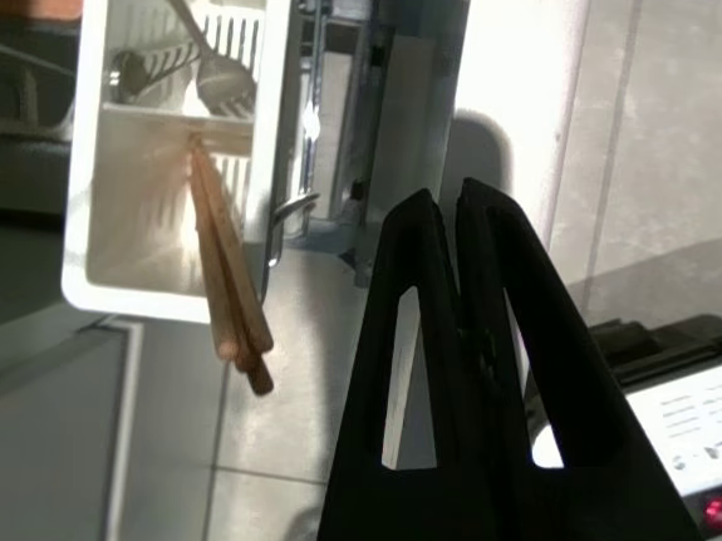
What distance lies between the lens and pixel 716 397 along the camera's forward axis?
0.68 metres

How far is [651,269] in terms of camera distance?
90.9 cm

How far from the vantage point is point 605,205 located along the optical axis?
0.90 metres

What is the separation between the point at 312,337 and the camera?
0.91m

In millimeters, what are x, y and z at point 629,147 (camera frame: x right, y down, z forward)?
(295, -135, 888)

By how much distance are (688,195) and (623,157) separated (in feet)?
0.28

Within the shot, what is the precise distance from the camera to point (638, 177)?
89.3cm

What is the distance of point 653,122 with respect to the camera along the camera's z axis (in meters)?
0.88

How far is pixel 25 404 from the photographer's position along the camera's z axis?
0.36 m

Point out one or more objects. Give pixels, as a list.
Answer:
- white slotted caddy [167, 108]
- silver spoon [207, 64]

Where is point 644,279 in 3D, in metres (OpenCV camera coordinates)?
(0.320, 0.010, 0.911)

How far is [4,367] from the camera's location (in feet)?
1.11
